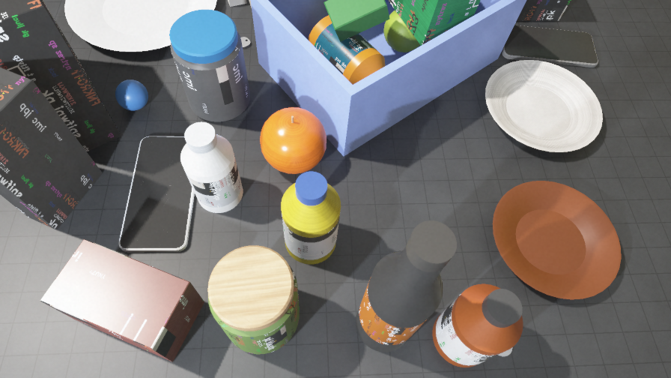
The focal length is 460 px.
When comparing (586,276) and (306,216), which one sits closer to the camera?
(306,216)

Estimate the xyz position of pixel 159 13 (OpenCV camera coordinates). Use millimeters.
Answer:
(-270, -269, 707)

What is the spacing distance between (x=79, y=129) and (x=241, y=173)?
197 millimetres

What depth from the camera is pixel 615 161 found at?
2.039 ft

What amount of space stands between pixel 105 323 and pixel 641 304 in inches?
22.36

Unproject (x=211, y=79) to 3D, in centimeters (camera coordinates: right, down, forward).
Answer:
(-14.6, -12.8, 54.2)

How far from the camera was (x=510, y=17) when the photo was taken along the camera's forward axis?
0.618 metres

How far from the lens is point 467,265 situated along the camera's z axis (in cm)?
53.8

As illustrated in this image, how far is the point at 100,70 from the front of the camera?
652 millimetres

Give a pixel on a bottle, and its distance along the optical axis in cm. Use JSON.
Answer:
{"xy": [311, 218], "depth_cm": 44.2}

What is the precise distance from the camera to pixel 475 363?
0.459m

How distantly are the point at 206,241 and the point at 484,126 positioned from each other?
39.9 centimetres

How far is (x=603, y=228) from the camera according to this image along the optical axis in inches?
21.84

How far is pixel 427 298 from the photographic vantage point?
13.76 inches

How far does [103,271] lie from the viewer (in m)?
0.439

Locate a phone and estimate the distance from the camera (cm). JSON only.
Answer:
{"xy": [550, 46], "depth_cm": 71.0}

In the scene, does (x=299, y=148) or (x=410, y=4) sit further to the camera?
(x=410, y=4)

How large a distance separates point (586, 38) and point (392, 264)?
0.586 m

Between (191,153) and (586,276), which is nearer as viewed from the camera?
(191,153)

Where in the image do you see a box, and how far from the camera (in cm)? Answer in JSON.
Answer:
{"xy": [126, 299], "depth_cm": 42.8}
